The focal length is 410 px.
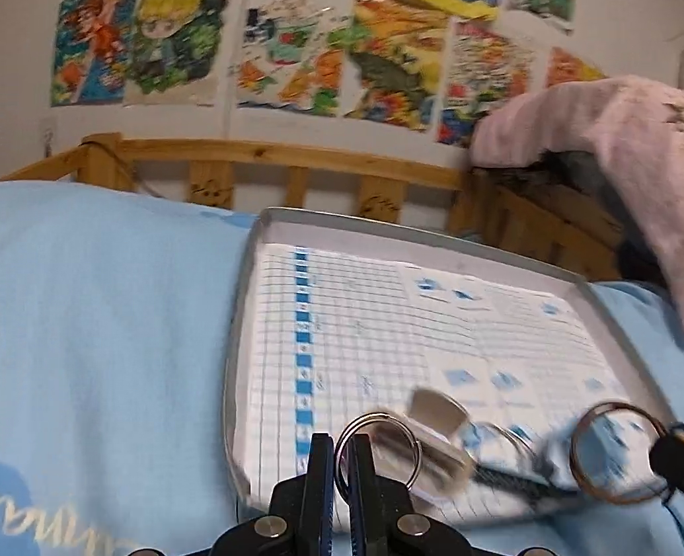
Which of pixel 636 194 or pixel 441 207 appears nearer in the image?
pixel 636 194

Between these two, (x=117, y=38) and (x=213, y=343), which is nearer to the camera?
(x=213, y=343)

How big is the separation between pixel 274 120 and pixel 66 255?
0.870m

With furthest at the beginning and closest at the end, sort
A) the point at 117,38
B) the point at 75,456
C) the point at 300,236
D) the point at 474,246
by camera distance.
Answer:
1. the point at 117,38
2. the point at 474,246
3. the point at 300,236
4. the point at 75,456

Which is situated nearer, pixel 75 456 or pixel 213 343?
pixel 75 456

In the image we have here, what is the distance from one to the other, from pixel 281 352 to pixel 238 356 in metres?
0.035

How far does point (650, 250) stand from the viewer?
1.522 ft

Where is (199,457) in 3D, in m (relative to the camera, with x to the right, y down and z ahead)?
(-0.072, 0.087, 0.180)

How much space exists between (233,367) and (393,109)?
38.24 inches

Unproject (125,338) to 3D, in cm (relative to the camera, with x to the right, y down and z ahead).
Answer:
(-12.1, 3.0, 20.5)

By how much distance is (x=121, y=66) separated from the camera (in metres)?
0.862

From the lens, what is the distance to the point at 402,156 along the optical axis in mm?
1073

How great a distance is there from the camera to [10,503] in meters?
0.112

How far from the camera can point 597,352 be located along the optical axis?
0.343m

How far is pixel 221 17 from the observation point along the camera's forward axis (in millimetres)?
852

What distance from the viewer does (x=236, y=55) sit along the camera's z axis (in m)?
0.906

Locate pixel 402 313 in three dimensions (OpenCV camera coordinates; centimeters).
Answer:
(4.6, 2.6, 30.6)

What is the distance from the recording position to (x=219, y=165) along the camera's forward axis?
3.230ft

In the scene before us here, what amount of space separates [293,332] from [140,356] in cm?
10.0

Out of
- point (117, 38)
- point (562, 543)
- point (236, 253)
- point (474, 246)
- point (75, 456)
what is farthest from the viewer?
point (117, 38)

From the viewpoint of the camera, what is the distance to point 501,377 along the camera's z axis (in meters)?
0.280

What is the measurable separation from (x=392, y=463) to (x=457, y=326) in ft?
0.523

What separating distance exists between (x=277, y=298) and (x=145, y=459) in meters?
0.147
